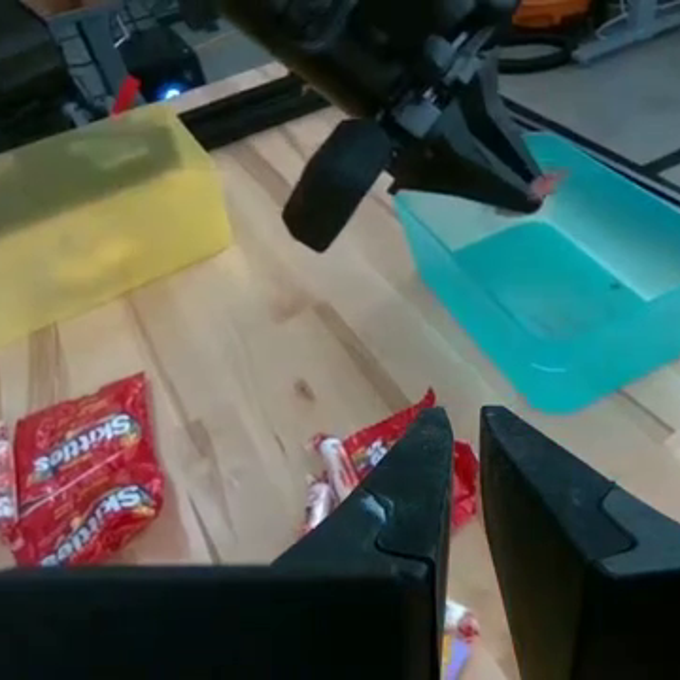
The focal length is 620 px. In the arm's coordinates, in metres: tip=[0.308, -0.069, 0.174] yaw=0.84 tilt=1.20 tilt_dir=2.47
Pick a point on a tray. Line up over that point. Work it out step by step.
Tray: at (575, 301)
Where the gripper would land: below the image
Offset right in the image ≈ 0.064 m
Offset up in the image ≈ 0.245 m
Image right, in the arm's axes = (cos(yaw), sin(yaw)) = (cos(0.84), sin(0.84)) = (0.667, 0.745)
Image up, in the arm's axes = (-sin(yaw), cos(yaw)) = (-0.745, 0.667)
Move = offset right · image right + offset up · image up = 0.064 · (0.667, 0.745) + 0.245 · (-0.745, 0.667) = (-0.140, 0.211) m
Target = tip + move = (0.308, -0.069) + (-0.140, 0.211) = (0.168, 0.142) m
Length of the move = √((-0.140)² + 0.211²) = 0.253 m
Lined up already (within 0.02 m)? 0.253 ≥ 0.02, so no
